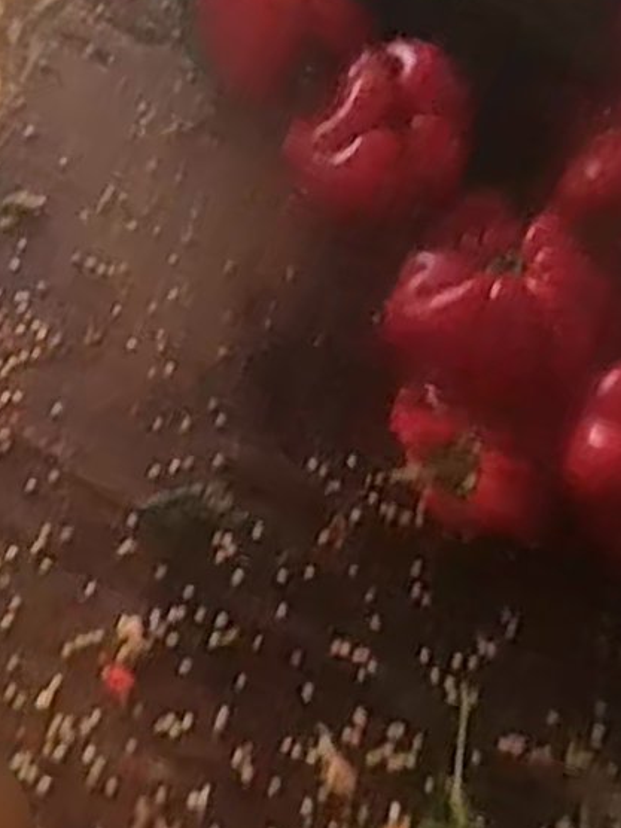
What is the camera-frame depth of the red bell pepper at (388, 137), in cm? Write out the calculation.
Edges: (282, 143), (468, 143)
Real size across the line of sight ≈ 10.3 cm
Size in pixels = 468 - 282 = 186 px
Focal length ≈ 1130 px
Distance = focal length * real size / size in pixels = 1130 * 10.3 / 186 = 62.6 cm
